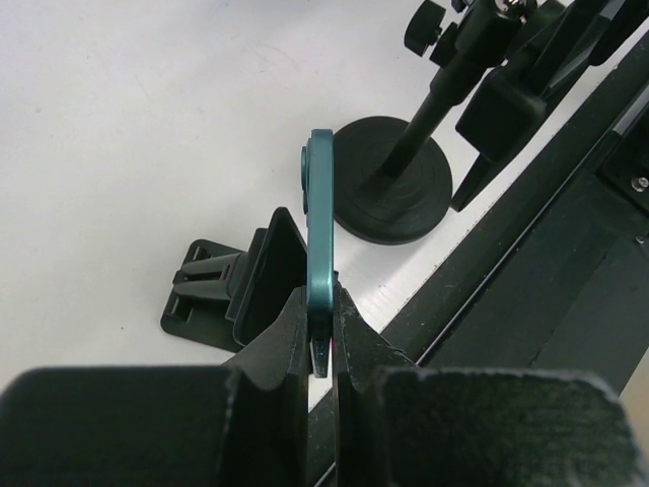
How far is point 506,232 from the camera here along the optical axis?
33.7 cm

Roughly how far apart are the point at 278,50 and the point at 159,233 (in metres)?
0.195

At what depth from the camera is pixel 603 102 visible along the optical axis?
0.399 meters

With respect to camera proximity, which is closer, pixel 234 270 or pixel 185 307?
pixel 234 270

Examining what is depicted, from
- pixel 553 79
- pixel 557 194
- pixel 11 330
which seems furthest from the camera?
pixel 557 194

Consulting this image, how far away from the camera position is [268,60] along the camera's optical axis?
0.348 metres

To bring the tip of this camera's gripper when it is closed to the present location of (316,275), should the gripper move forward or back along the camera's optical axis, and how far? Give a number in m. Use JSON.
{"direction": "back", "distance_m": 0.036}

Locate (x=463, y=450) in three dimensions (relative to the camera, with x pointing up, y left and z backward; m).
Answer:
(-0.015, -0.010, -0.030)

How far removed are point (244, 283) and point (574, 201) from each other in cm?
31.3

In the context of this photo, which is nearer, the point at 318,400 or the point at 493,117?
the point at 493,117

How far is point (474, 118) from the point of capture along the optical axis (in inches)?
6.10

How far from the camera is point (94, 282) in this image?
27.1 centimetres

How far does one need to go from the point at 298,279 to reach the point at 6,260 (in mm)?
210

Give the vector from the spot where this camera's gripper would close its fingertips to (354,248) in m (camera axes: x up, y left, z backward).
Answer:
(0.019, -0.023, -0.160)

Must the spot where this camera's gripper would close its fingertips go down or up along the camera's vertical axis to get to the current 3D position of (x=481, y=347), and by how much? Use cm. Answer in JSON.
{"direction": "down", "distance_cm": 5.6}

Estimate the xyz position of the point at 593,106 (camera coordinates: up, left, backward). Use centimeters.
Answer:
(14.5, -26.8, -39.6)

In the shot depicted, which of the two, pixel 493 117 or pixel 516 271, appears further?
pixel 516 271

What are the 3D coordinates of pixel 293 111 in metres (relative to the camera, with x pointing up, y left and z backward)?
(0.118, 0.029, -0.337)

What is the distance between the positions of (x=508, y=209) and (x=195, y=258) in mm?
261

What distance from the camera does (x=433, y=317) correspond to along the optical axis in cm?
30.4

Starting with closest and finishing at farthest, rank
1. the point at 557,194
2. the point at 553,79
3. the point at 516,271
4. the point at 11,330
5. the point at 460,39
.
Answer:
the point at 553,79 → the point at 460,39 → the point at 11,330 → the point at 516,271 → the point at 557,194

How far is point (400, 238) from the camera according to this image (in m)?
0.306

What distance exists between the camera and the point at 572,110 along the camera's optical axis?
38.9 centimetres

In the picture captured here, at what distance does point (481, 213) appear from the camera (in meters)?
0.337

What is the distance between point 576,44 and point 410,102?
0.246 m

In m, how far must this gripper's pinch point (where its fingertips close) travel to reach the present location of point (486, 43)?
0.134

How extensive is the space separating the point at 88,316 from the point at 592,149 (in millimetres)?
451
